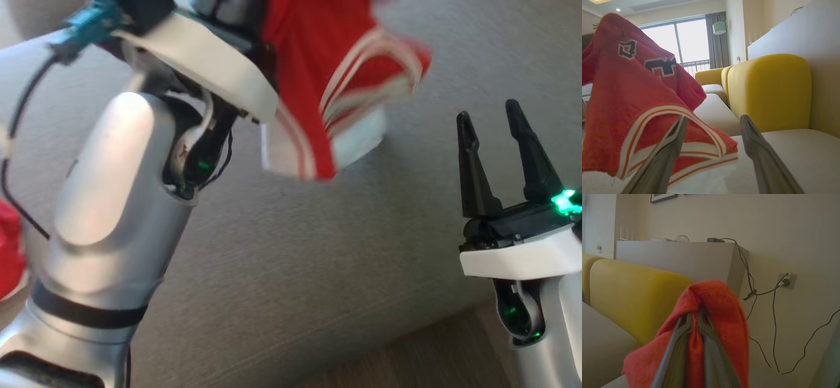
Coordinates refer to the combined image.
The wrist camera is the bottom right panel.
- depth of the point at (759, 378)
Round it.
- 0.50 meters
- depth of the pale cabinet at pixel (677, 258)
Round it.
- 0.95 meters
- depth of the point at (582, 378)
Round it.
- 0.38 meters
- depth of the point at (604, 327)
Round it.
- 0.62 meters
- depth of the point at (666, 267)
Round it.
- 1.01 meters
